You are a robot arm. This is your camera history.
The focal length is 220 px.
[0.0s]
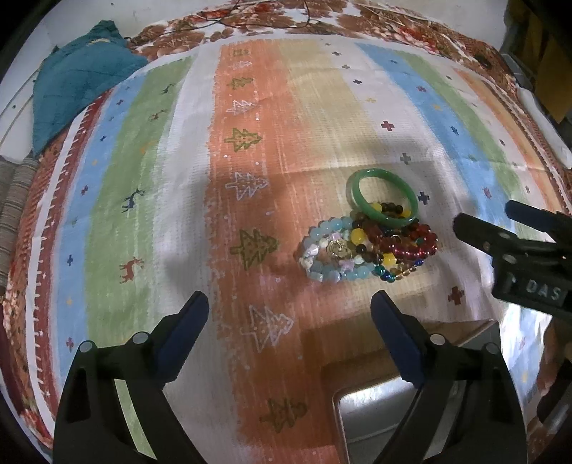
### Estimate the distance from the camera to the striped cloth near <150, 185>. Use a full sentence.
The striped cloth near <150, 185> sits 21.4 cm from the camera.

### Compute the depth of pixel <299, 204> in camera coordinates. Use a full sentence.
Looking through the camera, pixel <299, 204> is about 20.7 cm away.

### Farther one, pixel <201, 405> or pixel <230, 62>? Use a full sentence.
Comparing pixel <230, 62> and pixel <201, 405>, the more distant object is pixel <230, 62>.

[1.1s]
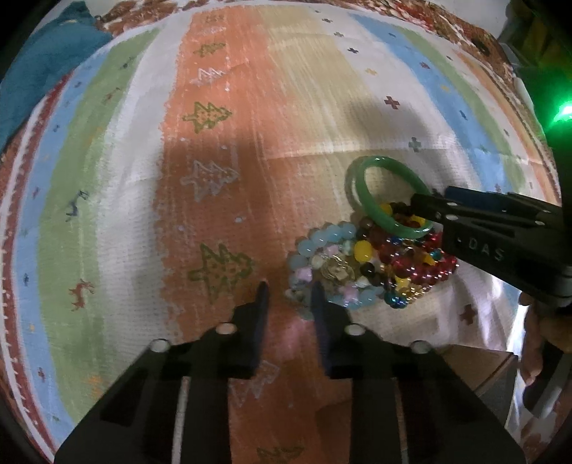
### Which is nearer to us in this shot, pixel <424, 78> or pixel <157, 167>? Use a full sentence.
Of pixel <424, 78> and pixel <157, 167>, the camera is closer to pixel <157, 167>.

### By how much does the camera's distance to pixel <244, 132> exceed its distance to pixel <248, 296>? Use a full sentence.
Seen from the camera, pixel <244, 132> lies further off than pixel <248, 296> by about 3.2 cm.

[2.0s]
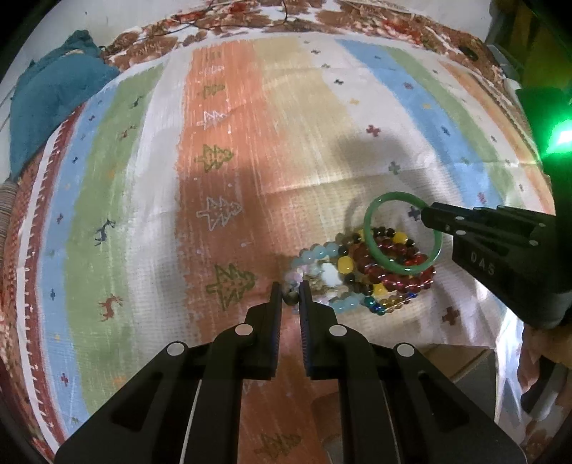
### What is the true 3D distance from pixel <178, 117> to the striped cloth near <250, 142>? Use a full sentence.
The distance separating pixel <178, 117> and the striped cloth near <250, 142> is roughly 11.6 cm.

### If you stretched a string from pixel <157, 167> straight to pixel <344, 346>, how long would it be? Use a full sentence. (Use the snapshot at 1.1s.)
The direct distance between pixel <157, 167> and pixel <344, 346> works out to 17.1 cm.

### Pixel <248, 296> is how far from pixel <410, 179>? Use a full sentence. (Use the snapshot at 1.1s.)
The distance separating pixel <410, 179> and pixel <248, 296> is roughly 15.8 cm.

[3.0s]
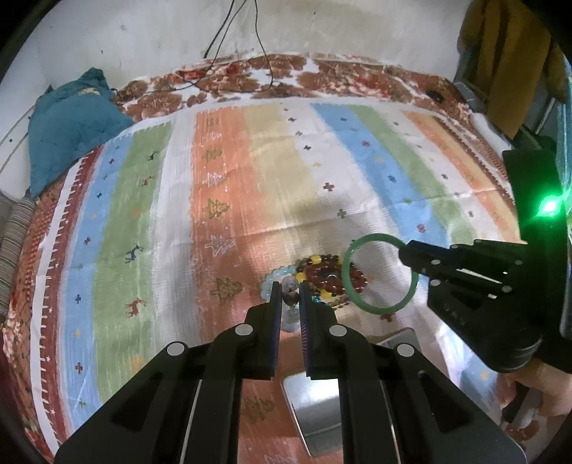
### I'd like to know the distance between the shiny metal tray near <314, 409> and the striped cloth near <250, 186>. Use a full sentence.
The distance from the shiny metal tray near <314, 409> to the striped cloth near <250, 186> is 33.7 cm.

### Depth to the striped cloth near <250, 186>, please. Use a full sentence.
The distance from the camera to the striped cloth near <250, 186> comes out to 35.5 cm.

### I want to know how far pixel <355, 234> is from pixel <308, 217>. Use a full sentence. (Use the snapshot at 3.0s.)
Measured in 3D, the distance from pixel <355, 234> to pixel <308, 217> is 7.5 cm.

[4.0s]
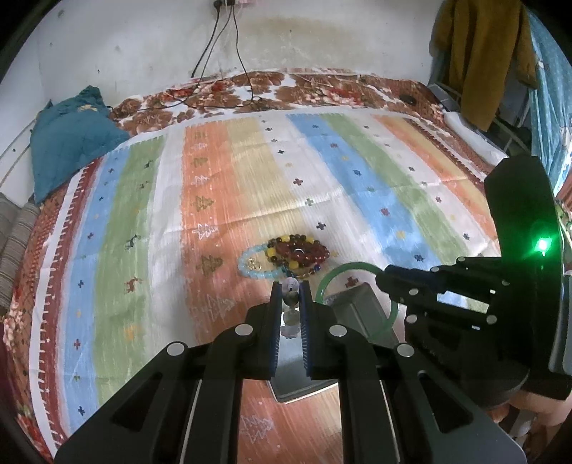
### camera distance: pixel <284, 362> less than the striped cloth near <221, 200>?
Yes.

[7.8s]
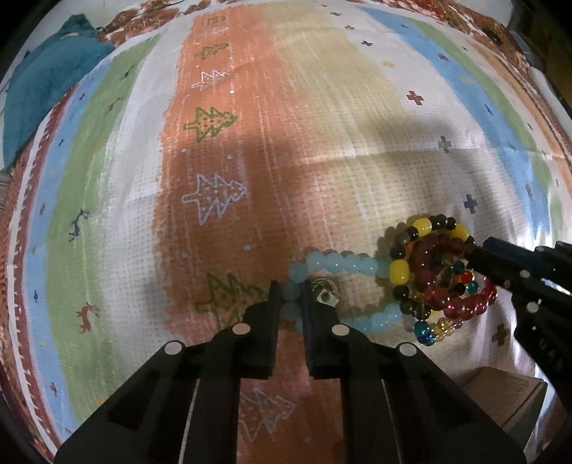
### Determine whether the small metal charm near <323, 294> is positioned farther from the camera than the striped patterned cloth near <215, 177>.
No.

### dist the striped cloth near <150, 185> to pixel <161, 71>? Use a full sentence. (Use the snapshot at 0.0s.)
The striped cloth near <150, 185> and pixel <161, 71> sit about 34.1 cm from each other.

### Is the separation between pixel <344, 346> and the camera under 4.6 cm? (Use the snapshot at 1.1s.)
No.

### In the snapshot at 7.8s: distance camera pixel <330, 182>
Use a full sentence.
Pixel <330, 182> has a depth from the camera of 13.5 cm.

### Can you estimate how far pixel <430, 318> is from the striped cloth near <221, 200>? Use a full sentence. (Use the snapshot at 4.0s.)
Between the striped cloth near <221, 200> and pixel <430, 318>, the distance is 36.9 cm.

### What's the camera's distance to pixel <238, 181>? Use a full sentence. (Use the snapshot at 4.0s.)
As far as I can tell, pixel <238, 181> is 41.8 cm from the camera.

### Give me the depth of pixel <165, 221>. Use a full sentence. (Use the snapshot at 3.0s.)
Looking through the camera, pixel <165, 221> is about 30.3 cm away.

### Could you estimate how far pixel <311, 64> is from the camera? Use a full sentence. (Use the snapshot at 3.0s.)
The camera sees pixel <311, 64> at a depth of 64.6 cm.

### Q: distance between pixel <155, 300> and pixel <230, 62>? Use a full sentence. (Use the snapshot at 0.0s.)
Pixel <155, 300> and pixel <230, 62> are 41.1 cm apart.

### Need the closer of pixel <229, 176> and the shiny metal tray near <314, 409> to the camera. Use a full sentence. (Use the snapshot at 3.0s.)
Between pixel <229, 176> and the shiny metal tray near <314, 409>, the one more in the foreground is the shiny metal tray near <314, 409>.

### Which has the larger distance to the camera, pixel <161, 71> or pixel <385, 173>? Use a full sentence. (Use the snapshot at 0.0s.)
Comparing pixel <385, 173> and pixel <161, 71>, the more distant object is pixel <161, 71>.

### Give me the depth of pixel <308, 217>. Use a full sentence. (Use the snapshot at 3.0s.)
The image puts pixel <308, 217> at a depth of 33.0 cm.

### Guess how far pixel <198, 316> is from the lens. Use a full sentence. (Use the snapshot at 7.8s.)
The scene depth at pixel <198, 316> is 11.0 cm.

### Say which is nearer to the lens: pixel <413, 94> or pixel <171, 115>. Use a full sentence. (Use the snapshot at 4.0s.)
Weighing pixel <413, 94> against pixel <171, 115> for camera distance, the nearer is pixel <171, 115>.

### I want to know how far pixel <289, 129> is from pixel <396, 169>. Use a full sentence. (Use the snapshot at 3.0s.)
In the real scene, pixel <289, 129> and pixel <396, 169> are separated by 25.1 cm, point to point.

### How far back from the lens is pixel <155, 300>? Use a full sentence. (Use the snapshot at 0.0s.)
The distance from the camera to pixel <155, 300> is 17.0 cm.

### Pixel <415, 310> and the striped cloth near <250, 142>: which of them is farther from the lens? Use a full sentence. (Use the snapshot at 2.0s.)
Between pixel <415, 310> and the striped cloth near <250, 142>, the more distant from the lens is the striped cloth near <250, 142>.

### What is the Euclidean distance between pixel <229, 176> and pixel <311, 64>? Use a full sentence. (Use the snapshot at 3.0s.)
The distance separating pixel <229, 176> and pixel <311, 64> is roughly 65.0 cm.

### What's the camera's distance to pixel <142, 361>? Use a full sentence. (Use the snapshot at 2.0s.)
The range from the camera to pixel <142, 361> is 13.9 cm.

